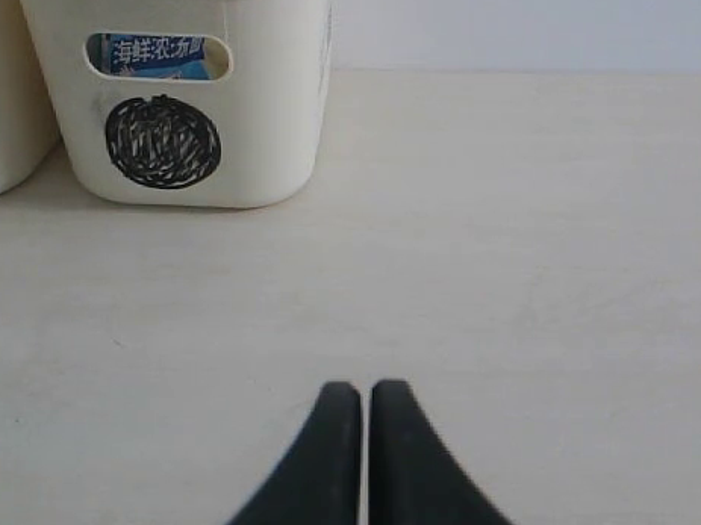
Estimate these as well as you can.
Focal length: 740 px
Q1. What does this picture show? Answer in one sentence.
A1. Two off-white containers stand on a pale tabletop, one with a blue packet showing through its slot, while dark gripper fingers reach in from the bottom.

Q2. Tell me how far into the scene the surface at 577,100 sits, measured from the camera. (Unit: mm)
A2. 617mm

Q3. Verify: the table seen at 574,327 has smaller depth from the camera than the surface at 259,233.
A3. yes

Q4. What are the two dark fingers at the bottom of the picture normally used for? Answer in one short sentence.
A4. They are used for gripping and picking up objects.

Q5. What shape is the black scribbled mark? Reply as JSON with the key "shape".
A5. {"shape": "circle"}

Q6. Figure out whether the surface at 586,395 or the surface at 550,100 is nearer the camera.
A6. the surface at 586,395

